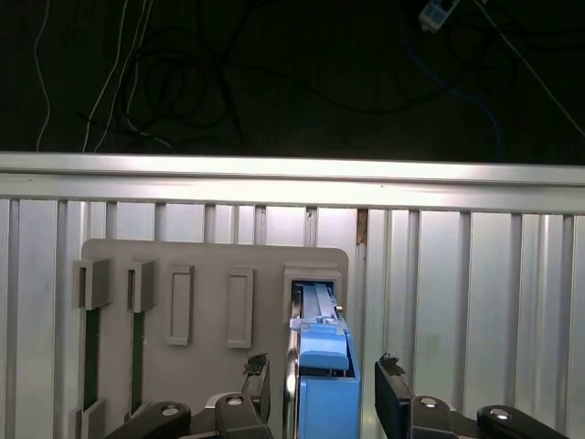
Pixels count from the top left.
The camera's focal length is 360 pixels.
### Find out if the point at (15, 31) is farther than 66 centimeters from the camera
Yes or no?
yes

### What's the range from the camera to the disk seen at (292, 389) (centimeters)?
12.5 centimeters

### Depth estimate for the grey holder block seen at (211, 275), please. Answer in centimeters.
27.3 centimeters

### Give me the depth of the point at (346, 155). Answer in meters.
1.112 meters

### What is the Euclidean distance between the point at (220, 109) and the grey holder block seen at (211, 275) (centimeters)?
95.0 centimeters

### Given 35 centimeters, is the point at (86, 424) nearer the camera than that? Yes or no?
yes

